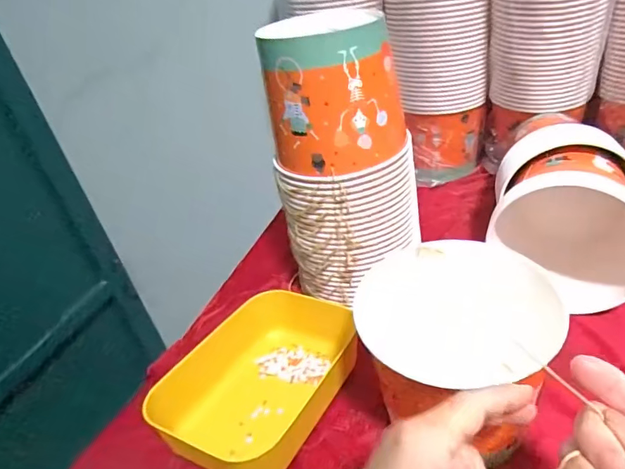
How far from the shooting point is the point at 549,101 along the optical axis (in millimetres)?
650

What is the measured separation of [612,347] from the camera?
426mm

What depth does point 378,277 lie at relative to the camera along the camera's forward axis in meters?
0.385

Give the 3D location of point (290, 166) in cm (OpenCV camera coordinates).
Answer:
(-2.1, -7.2, 48.4)

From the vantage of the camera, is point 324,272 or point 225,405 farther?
point 324,272

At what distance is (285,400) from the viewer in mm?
462

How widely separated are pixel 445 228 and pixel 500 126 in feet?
0.797

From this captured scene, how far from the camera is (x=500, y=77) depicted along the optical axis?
67.0cm

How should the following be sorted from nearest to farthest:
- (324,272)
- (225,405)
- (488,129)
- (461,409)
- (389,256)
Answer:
1. (461,409)
2. (389,256)
3. (225,405)
4. (324,272)
5. (488,129)

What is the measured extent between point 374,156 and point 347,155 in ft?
0.105

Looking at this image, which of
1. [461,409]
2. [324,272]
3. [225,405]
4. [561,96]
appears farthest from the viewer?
[561,96]

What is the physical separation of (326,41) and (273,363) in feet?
1.105

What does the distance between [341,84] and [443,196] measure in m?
0.394

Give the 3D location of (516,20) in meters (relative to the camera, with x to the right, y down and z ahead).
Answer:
(0.296, -0.310, 0.608)

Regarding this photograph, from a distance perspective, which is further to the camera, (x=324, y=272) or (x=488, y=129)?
(x=488, y=129)

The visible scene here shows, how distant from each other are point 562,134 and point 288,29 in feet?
1.140

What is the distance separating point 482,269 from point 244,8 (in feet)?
2.416

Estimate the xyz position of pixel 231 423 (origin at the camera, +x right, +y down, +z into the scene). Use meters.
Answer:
(-0.075, 0.182, 0.443)

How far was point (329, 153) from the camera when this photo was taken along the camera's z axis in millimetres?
450

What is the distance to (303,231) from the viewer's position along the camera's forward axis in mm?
520

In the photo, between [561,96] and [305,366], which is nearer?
[305,366]

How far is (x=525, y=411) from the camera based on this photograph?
25.8 cm

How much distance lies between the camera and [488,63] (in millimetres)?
706
